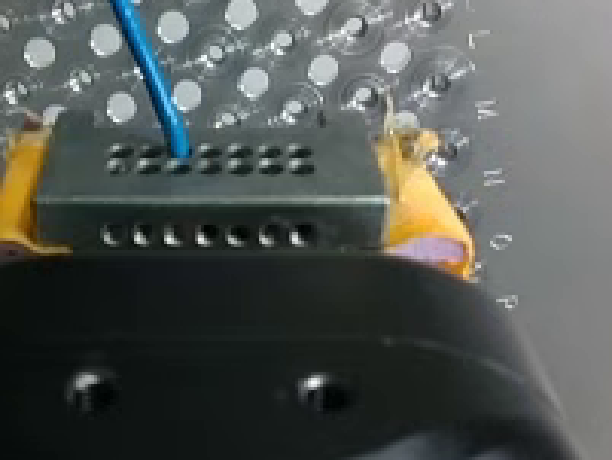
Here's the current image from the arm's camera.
For this image, determine the depth of point [452, 132]. Its depth is about 27.1 cm.
So how far away from us is point [430, 1] in this picture? Depth: 25.8 cm.
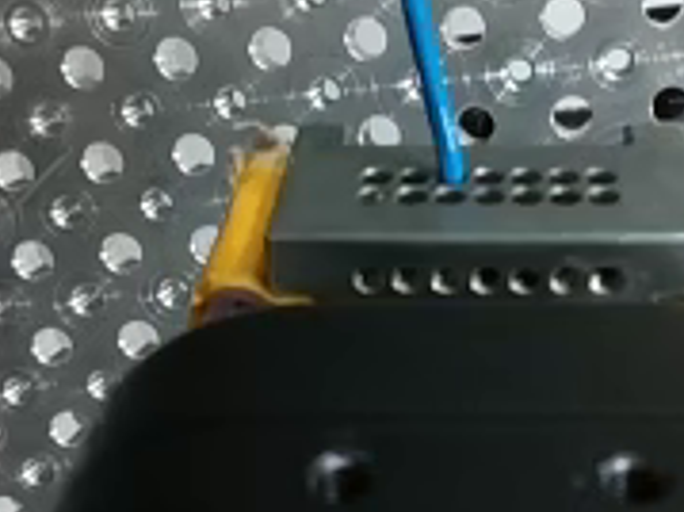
For this image, determine the depth of point [586, 185]. Its depth is about 11.5 cm.
So how far away from us is the grey connector at [498, 238] in this picture? Depth: 10.9 cm.
